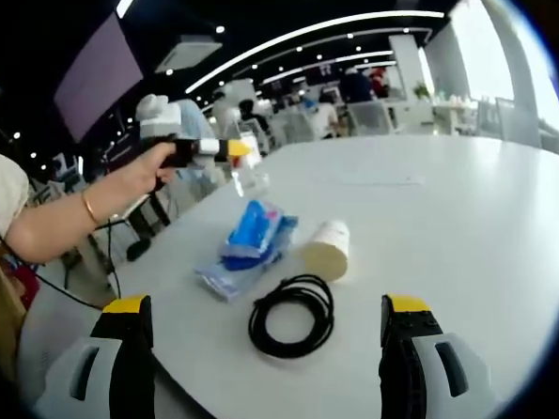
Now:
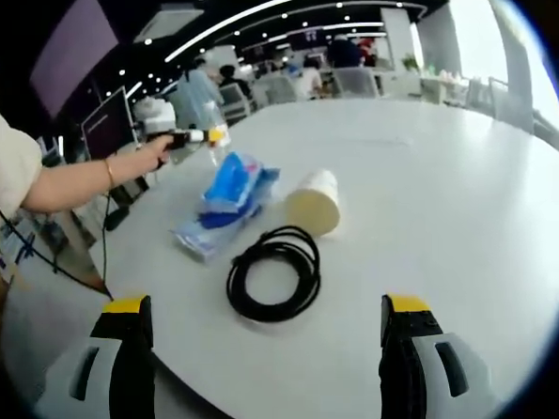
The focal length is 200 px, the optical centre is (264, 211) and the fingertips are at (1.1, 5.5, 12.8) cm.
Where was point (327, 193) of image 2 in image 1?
[337, 245]
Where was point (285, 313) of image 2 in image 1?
[301, 350]
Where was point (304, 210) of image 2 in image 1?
[318, 260]
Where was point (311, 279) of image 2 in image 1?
[325, 321]
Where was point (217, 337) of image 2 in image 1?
[238, 370]
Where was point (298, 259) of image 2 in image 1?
[314, 303]
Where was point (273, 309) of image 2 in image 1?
[291, 347]
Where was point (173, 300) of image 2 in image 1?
[196, 335]
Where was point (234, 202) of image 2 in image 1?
[256, 248]
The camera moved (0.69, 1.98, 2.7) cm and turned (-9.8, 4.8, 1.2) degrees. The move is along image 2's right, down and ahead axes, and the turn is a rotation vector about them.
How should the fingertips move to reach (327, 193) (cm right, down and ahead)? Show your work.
In image 1: (337, 245)
Lens distortion: too large to triangulate
Estimated depth ~ 22.0 cm
Right of the camera ~ 7.2 cm
Down from the camera ~ -2.0 cm
From the fingertips = (right, down, depth) - fingertips = (7.2, -2.0, 22.0) - (1.1, 5.5, 12.8) = (6.1, -7.5, 9.2) cm
Between the fingers? no
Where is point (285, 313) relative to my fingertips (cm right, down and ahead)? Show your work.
In image 1: (301, 350)
Lens distortion: too large to triangulate
Estimated depth ~ 17.8 cm
Right of the camera ~ 2.1 cm
Down from the camera ~ 10.1 cm
From the fingertips = (right, down, depth) - fingertips = (2.1, 10.1, 17.8) - (1.1, 5.5, 12.8) = (1.0, 4.6, 5.0) cm
Between the fingers? no
